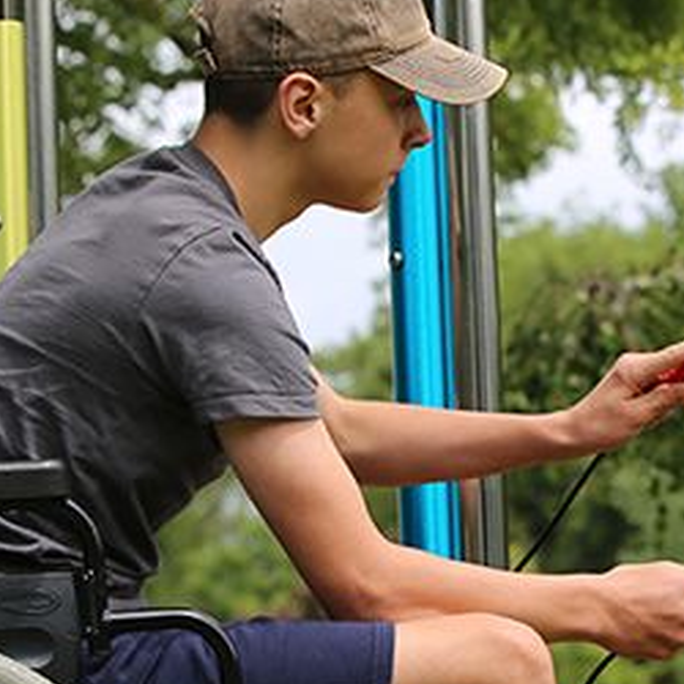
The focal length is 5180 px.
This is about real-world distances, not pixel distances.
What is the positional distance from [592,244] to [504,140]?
32.6 metres

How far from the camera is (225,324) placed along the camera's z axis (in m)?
4.85

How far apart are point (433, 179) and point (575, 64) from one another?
10.6 metres

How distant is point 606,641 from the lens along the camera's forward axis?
16.1 feet

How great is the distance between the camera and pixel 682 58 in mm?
17199

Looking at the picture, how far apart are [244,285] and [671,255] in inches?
412

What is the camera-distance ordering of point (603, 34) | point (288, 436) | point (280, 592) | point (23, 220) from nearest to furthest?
point (288, 436) < point (23, 220) < point (603, 34) < point (280, 592)

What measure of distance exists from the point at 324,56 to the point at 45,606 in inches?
28.9

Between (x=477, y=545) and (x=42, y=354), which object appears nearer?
(x=42, y=354)

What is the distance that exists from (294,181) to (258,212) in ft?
0.16

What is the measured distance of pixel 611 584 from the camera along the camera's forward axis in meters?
4.92

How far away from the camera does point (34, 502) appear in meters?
4.70

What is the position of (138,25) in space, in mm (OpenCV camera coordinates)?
(-775, -1200, 19727)

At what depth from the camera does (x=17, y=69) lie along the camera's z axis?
6919mm

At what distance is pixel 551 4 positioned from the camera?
55.1 feet

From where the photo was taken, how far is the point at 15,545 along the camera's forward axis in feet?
16.0

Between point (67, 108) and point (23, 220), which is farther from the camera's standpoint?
point (67, 108)

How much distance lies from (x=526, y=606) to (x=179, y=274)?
1.51ft

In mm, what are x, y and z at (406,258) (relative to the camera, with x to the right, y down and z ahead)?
(85, -110, 6851)

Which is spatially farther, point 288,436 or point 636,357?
point 636,357

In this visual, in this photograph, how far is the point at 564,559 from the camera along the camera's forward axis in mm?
51258

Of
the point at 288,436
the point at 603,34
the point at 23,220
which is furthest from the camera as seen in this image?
the point at 603,34

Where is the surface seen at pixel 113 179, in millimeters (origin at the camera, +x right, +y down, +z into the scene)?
(-229, -163, 5194)
